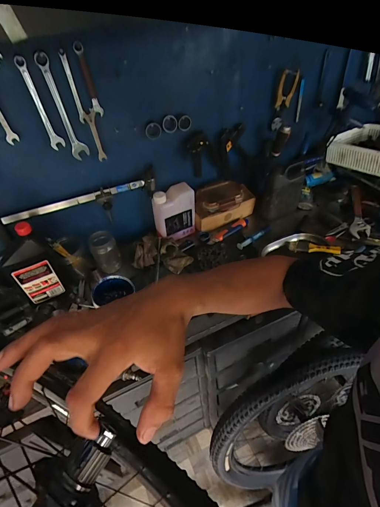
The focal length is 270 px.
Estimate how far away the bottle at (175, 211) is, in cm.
87.3
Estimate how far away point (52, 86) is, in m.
0.60
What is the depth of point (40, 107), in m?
0.57
